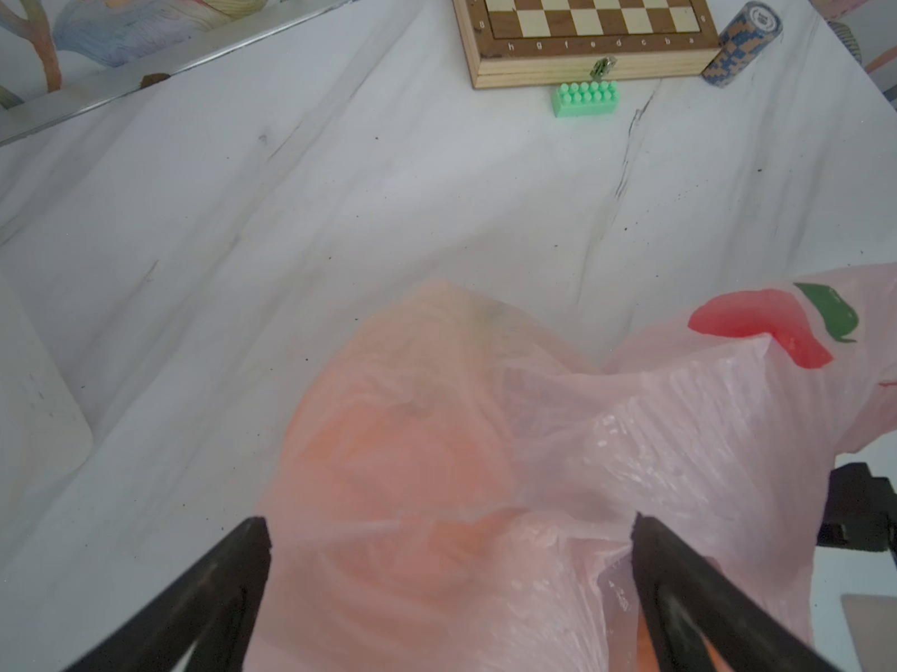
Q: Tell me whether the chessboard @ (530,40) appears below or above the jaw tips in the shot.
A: In the shot, the chessboard @ (530,40) is above the jaw tips.
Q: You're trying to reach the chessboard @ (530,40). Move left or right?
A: Relative to the gripper, the chessboard @ (530,40) is on the right.
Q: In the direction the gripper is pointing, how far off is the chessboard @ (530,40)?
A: Depth-wise, along the approach, the chessboard @ (530,40) lies in front of the fingers by 32.2 centimetres.
